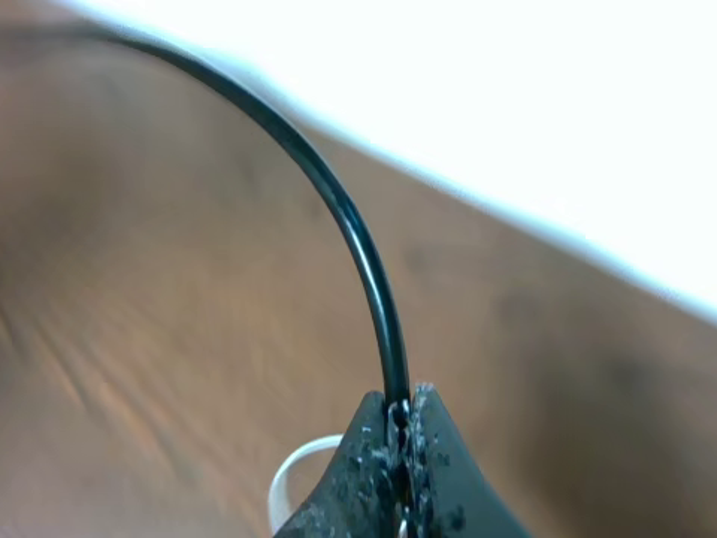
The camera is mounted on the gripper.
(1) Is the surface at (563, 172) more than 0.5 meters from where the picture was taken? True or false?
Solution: False
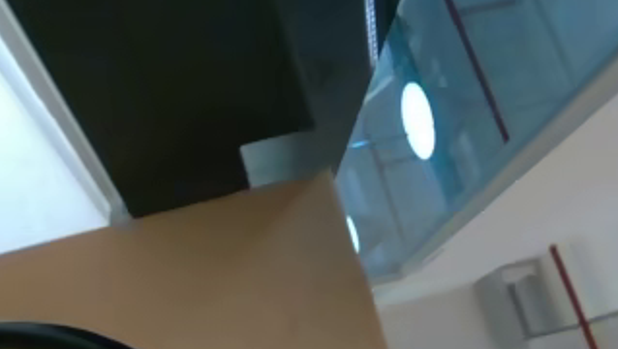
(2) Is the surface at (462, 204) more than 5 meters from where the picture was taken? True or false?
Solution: False
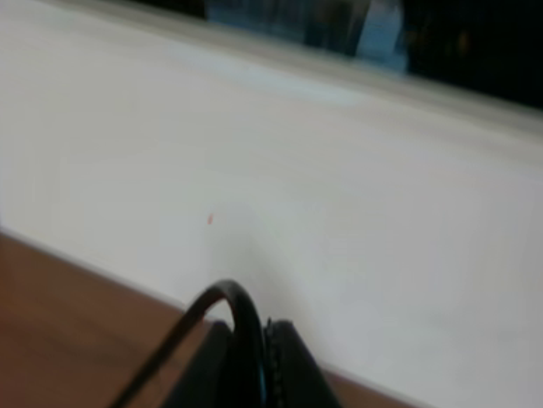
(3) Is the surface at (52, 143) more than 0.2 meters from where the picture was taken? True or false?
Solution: True
